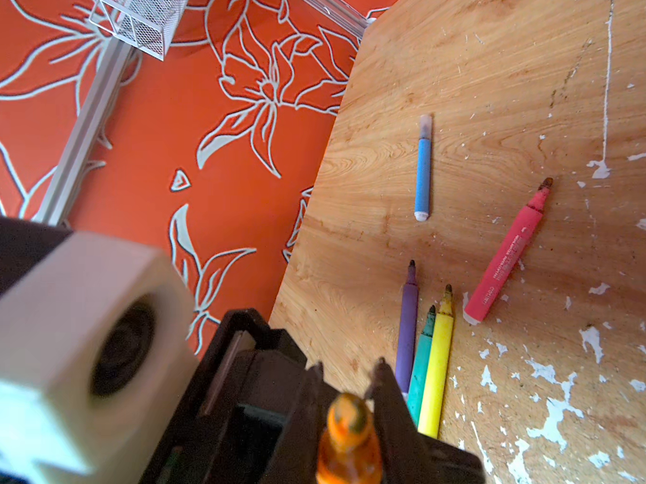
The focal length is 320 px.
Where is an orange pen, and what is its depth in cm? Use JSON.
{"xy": [349, 465], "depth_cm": 6.0}
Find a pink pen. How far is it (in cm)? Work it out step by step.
Location: (527, 222)
Edge pixels: (468, 322), (551, 178)
Size in pixels = √((551 − 468)² + (322 − 178)²) = 166 px
Physical size ≈ 12.3 cm
Distance = focal length × physical size ÷ size in pixels = 320 × 12.3 ÷ 166 = 23.7 cm
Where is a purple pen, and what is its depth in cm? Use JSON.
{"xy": [409, 291], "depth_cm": 33.0}
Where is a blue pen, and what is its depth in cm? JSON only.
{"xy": [422, 198], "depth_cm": 36.2}
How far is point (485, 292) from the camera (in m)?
0.254
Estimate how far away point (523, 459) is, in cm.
20.6
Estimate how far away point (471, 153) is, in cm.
33.5
